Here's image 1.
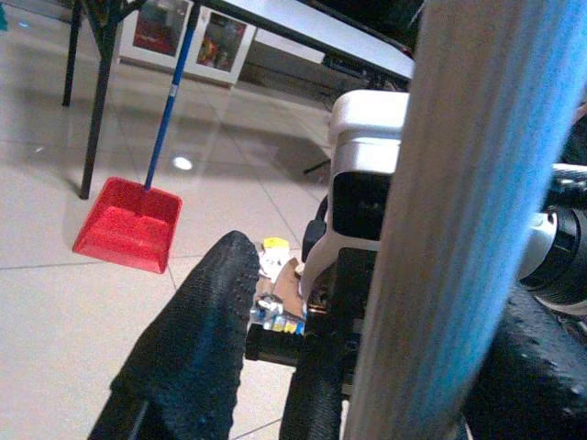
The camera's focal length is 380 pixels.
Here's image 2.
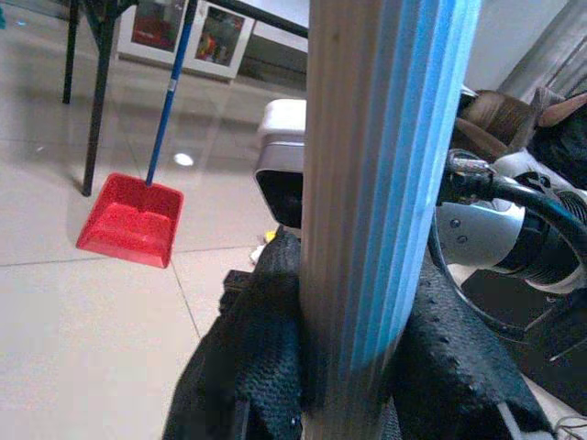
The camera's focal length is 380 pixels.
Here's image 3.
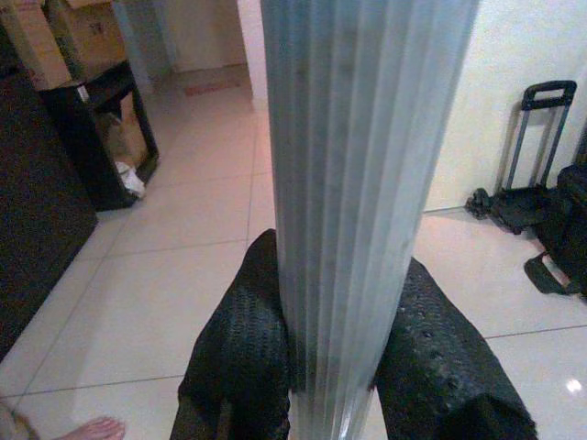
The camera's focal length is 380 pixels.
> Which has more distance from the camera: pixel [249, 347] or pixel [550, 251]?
Pixel [550, 251].
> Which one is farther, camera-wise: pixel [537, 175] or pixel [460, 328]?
Pixel [537, 175].
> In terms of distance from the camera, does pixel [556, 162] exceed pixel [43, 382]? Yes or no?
Yes.
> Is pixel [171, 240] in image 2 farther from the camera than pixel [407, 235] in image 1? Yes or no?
Yes.
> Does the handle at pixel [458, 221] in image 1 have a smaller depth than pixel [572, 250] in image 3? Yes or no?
Yes.
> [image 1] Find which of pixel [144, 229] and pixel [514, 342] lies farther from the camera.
Pixel [144, 229].
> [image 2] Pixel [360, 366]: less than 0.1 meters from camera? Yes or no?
Yes.
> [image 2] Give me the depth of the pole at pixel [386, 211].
0.055 meters.
